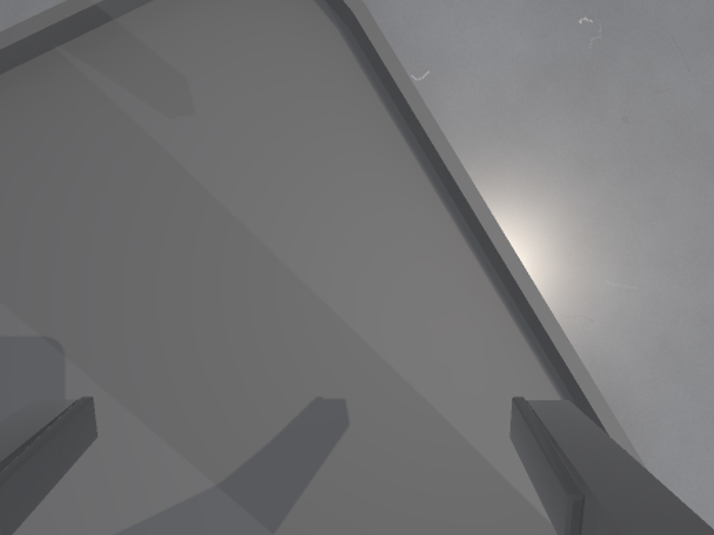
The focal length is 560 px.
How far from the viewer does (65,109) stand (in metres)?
0.167

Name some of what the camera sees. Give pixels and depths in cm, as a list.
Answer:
- tray (233, 295): 16.7 cm

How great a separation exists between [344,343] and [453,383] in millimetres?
35

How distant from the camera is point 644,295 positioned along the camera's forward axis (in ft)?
0.601

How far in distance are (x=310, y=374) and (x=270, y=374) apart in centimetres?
1.2

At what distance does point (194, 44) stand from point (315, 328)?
3.74 inches

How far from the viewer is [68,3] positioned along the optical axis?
16.0cm

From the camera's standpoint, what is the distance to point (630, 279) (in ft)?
0.601

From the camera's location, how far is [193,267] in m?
0.167

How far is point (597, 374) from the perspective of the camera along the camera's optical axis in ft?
0.588

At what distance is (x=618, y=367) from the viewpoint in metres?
0.180

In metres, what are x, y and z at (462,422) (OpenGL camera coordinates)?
(0.032, -0.047, -0.171)

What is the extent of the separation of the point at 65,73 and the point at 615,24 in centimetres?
17.9

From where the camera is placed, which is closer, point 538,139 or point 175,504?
point 175,504

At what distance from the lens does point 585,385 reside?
0.165 meters

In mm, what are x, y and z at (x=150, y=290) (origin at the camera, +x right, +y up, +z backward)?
(-61, -7, -165)
